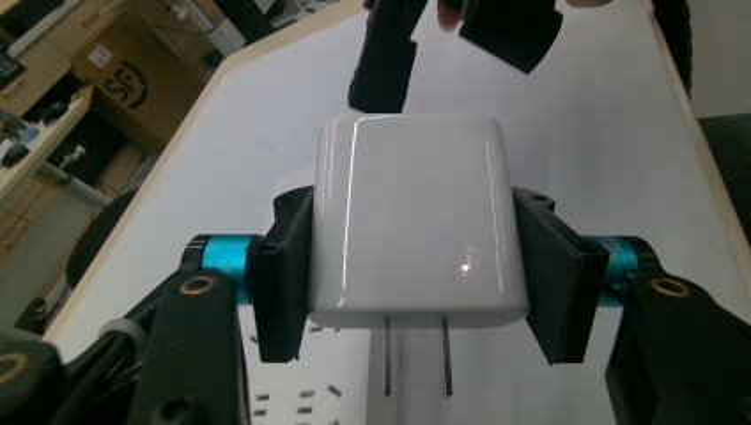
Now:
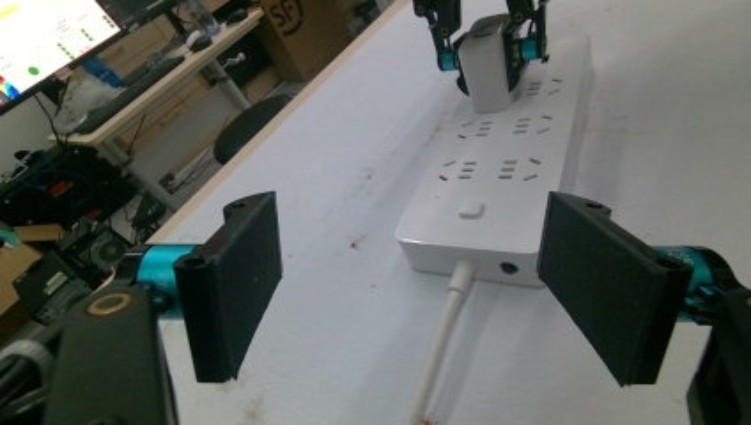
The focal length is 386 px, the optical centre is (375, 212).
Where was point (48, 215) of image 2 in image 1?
out of view
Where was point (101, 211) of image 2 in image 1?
out of view
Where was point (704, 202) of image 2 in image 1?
[545, 399]
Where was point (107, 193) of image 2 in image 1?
out of view
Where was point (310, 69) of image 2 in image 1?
[174, 135]
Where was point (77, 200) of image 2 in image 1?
out of view
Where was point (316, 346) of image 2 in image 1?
out of view
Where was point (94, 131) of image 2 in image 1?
out of view
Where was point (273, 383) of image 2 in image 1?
out of view
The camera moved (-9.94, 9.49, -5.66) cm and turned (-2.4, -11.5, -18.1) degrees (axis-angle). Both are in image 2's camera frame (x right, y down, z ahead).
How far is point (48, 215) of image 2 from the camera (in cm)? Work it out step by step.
In image 1: out of view, so can't triangulate
Depth by eye ≈ 211.5 cm
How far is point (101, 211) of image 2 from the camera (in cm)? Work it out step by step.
In image 1: out of view, so can't triangulate
Depth by eye ≈ 227.4 cm
